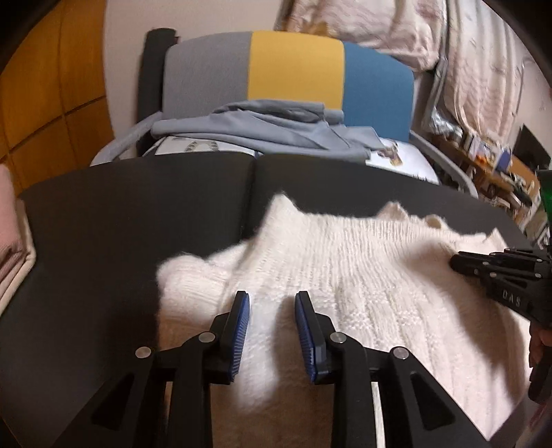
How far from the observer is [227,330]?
8.1cm

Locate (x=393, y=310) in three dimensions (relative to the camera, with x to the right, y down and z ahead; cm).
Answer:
(7.8, 4.4, 11.4)

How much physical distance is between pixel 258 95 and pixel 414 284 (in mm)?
829

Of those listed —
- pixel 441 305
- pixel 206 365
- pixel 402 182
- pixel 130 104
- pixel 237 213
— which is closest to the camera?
pixel 206 365

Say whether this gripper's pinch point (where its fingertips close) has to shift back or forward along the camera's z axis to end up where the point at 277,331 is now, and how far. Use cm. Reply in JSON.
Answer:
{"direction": "back", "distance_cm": 2.4}

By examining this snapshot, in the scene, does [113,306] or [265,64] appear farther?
[265,64]

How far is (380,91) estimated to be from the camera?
657 mm

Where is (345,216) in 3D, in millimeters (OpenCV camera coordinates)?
(92, -30, 247)

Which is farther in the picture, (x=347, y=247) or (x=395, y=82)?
(x=395, y=82)

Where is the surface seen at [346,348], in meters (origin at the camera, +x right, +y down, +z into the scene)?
(0.028, 0.040, 0.068)

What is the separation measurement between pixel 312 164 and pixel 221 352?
1.067 feet

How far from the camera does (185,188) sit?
270mm

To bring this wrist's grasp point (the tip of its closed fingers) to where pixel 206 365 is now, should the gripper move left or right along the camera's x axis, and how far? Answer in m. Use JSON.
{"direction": "left", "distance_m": 0.023}

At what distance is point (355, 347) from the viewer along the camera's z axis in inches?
2.68

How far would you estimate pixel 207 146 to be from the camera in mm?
565

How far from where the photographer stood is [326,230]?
0.584 feet

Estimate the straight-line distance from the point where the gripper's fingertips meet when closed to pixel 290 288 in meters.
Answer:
0.014

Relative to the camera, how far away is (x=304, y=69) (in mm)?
622

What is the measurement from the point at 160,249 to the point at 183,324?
116 millimetres

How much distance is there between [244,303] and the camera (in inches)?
4.11

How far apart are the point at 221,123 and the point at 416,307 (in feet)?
2.301

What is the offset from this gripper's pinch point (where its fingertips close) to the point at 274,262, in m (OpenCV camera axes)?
(0.003, -0.020, 0.016)

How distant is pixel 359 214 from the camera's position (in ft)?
0.825

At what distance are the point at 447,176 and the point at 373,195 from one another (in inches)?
25.12

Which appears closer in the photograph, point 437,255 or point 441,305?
point 441,305

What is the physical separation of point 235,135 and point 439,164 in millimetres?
784

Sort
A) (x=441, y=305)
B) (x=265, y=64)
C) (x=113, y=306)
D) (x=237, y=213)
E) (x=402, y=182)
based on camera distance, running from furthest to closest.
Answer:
(x=265, y=64) > (x=402, y=182) > (x=237, y=213) > (x=113, y=306) > (x=441, y=305)
